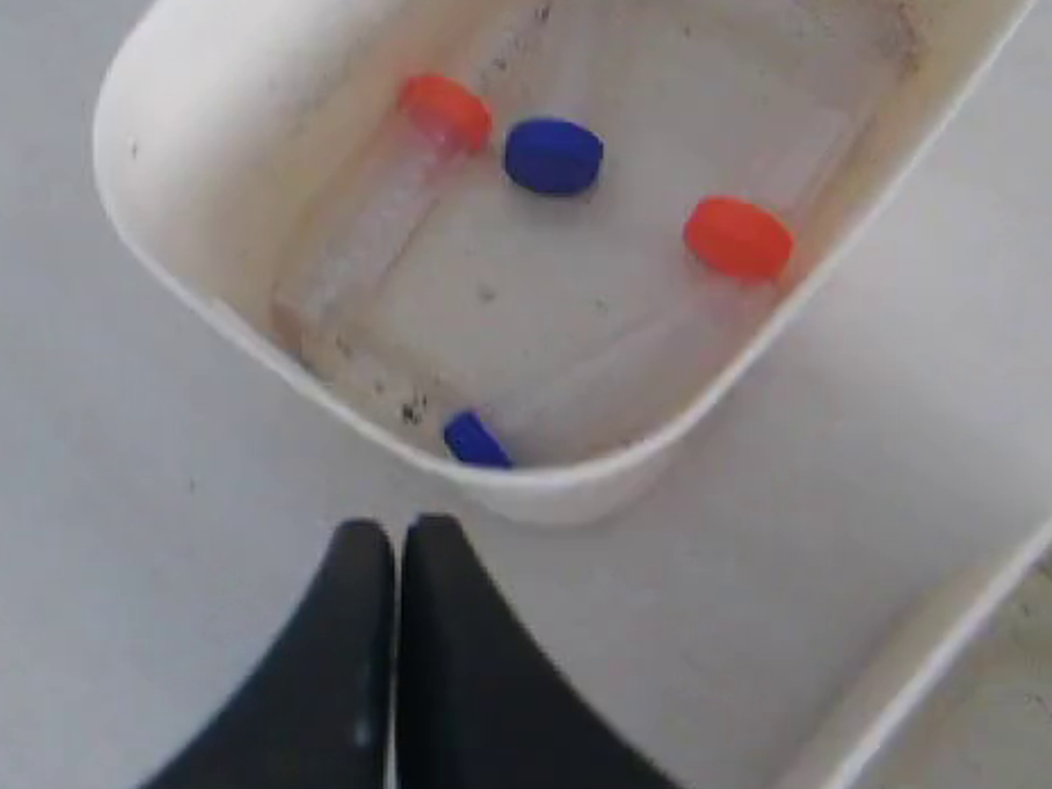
What's the camera's distance to the blue cap seen at (552,155)? No need to be exact.
Answer:
Roughly 39cm
In the real world, how wide is the blue cap seen at (552,155)? No need to be exact.
Answer:
Roughly 3cm
